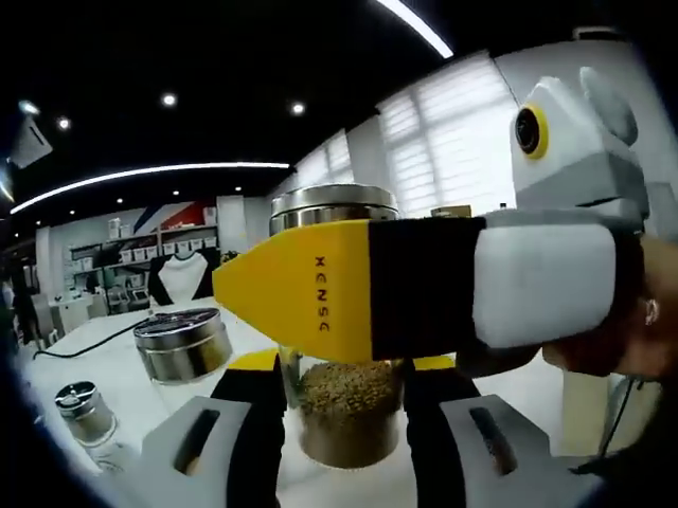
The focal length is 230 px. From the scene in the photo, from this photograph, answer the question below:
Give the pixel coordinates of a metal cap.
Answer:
(76, 397)

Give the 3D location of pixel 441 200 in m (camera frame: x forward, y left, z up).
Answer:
(2.145, -0.998, 0.538)

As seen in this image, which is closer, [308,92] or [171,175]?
[308,92]

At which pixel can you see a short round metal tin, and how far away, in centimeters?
[182, 344], 6.8 centimeters

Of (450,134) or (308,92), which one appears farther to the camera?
(308,92)

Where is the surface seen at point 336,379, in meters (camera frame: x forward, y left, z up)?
(0.071, 0.003, -0.046)

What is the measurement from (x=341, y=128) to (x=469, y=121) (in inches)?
78.25

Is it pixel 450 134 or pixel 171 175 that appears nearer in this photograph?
pixel 450 134

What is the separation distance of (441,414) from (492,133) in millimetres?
2349

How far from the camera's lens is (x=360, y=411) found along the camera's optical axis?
7.0 centimetres

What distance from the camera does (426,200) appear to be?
2.277 metres

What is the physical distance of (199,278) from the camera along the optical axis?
945mm

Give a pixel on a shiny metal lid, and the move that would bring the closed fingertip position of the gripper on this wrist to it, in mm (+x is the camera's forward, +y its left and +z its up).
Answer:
[335, 198], offset (-52, 1, 68)

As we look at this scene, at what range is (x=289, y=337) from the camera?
0.045m

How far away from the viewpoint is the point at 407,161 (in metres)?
2.363

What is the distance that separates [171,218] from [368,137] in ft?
14.484

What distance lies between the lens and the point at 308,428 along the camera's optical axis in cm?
7.4

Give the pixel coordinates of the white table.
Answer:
(127, 397)

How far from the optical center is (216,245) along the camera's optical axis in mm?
4240

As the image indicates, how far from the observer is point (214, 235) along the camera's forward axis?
4.295m

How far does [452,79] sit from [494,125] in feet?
2.368
